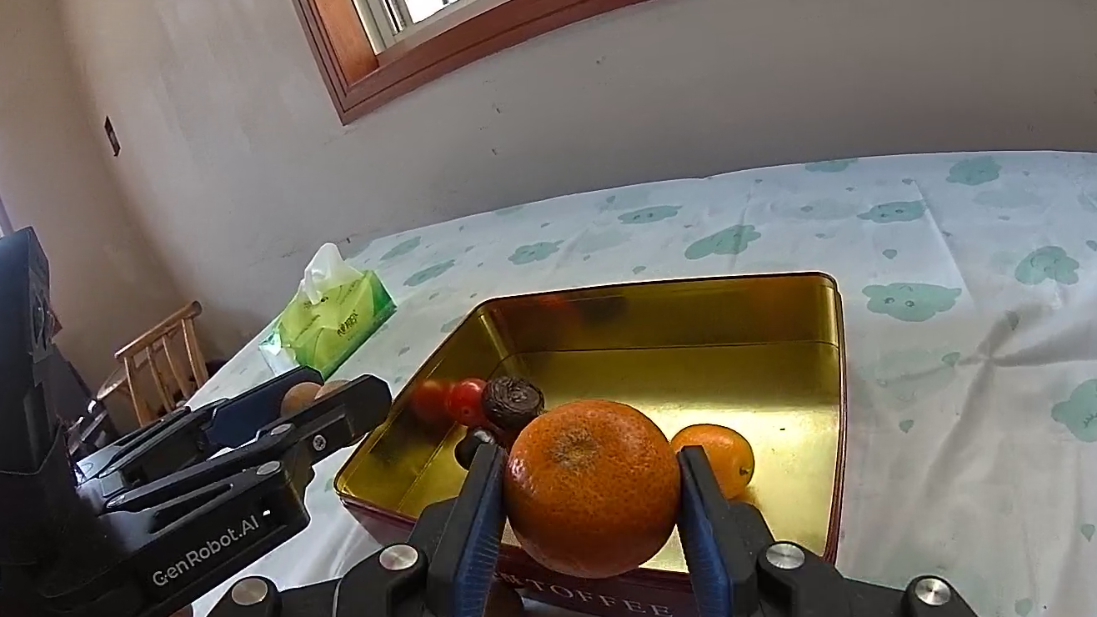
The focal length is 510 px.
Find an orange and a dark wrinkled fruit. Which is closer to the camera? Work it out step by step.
Orange: pixel (593, 474), depth ~ 10.1 cm
Dark wrinkled fruit: pixel (510, 403), depth ~ 29.2 cm
Depths: 10.1 < 29.2
Answer: orange
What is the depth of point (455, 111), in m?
0.783
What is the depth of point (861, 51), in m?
0.485
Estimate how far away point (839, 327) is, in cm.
22.3
